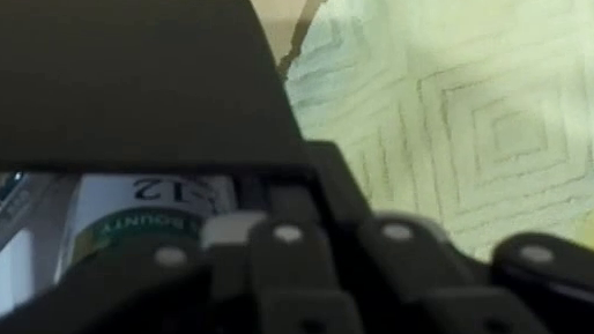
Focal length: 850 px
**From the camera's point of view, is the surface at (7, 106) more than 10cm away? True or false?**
True.

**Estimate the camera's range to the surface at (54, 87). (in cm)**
Roughly 17cm.

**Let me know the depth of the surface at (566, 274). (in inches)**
Roughly 5in.

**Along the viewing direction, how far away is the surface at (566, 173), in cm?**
Roughly 41cm.

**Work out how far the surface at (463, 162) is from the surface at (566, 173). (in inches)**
Roughly 2in.

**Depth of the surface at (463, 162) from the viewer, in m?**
Roughly 0.40m.

